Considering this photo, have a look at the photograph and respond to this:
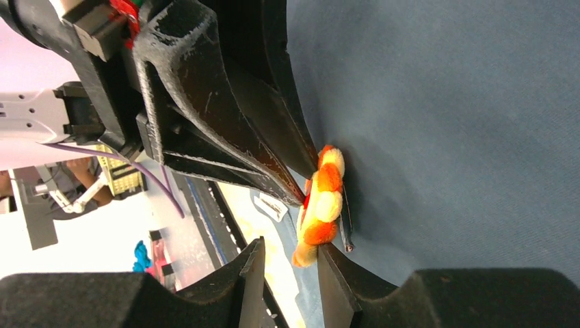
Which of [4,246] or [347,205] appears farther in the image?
[4,246]

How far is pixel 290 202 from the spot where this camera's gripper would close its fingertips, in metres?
0.03

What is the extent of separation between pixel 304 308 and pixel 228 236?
6.19 inches

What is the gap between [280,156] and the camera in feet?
0.54

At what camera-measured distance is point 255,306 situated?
92 mm

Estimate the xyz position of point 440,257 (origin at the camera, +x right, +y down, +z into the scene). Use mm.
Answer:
(63, 39, 128)

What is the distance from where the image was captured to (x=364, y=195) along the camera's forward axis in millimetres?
158

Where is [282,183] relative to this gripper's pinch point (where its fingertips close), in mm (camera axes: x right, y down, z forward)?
(-4, -28, 0)

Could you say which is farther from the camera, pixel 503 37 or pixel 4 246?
pixel 4 246

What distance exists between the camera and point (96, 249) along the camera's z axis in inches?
100.00

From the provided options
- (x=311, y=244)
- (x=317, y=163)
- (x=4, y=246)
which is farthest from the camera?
(x=4, y=246)

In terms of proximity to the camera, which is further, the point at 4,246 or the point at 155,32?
the point at 4,246

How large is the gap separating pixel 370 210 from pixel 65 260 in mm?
3078

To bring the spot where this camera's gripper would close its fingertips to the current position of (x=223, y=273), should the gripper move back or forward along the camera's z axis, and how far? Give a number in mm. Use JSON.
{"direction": "back", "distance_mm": 54}

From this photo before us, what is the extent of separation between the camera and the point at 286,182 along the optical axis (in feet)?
0.49

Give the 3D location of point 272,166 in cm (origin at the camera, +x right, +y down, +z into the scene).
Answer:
(-1.0, -0.1, 13.6)

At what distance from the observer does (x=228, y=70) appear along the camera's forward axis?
127 mm

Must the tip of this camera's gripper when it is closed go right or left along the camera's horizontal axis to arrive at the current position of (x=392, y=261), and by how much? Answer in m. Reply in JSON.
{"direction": "right", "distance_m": 0.052}

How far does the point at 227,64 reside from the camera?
0.409 feet

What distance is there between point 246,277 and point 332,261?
33 millimetres

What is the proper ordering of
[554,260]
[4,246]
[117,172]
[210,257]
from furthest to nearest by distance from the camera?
[4,246] → [117,172] → [210,257] → [554,260]

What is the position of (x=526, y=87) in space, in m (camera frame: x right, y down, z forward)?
(0.071, -0.025, 0.090)

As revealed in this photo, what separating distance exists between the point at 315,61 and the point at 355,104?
1.47 inches

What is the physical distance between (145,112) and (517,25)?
0.440ft

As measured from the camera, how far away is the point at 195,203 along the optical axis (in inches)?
17.40

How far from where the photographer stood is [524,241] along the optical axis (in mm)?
99

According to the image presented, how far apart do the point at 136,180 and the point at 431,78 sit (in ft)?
3.54
